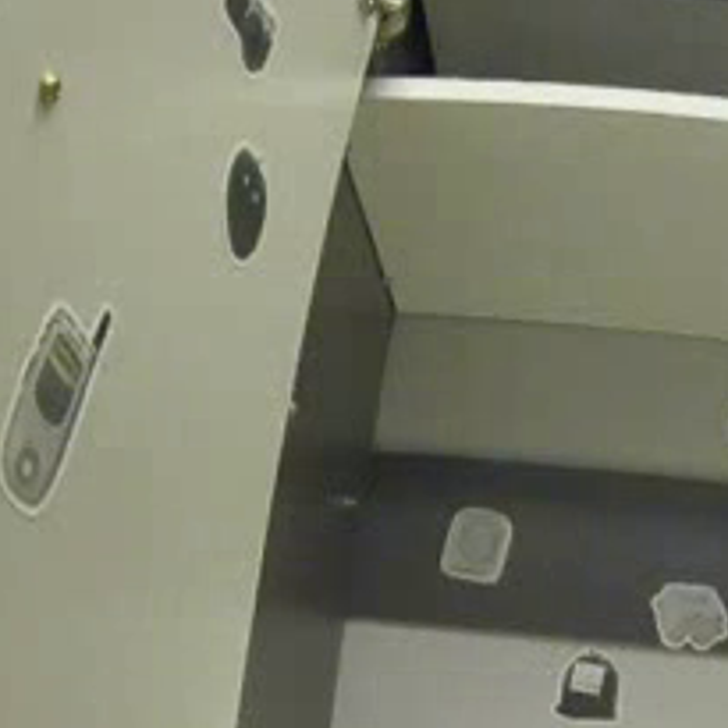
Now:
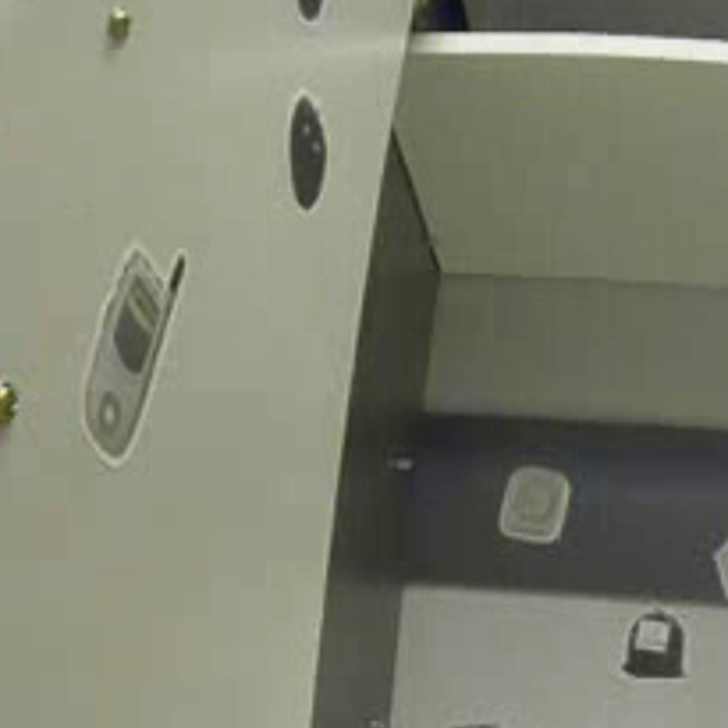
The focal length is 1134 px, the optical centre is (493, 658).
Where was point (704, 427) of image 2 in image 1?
[649, 473]
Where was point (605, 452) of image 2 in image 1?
[549, 495]
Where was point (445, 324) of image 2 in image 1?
[397, 365]
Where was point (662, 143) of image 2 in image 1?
[613, 192]
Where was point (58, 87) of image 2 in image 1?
out of view
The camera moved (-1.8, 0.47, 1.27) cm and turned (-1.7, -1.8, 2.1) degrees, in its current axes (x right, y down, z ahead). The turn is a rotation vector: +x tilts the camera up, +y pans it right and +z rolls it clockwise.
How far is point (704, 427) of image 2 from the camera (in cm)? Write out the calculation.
Same point in image 1: (649, 473)
Lens distortion: too large to triangulate
Estimated depth ≈ 70.4 cm
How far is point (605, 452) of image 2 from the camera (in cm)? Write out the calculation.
Same point in image 1: (549, 495)
Lens distortion: too large to triangulate
Estimated depth ≈ 71.0 cm
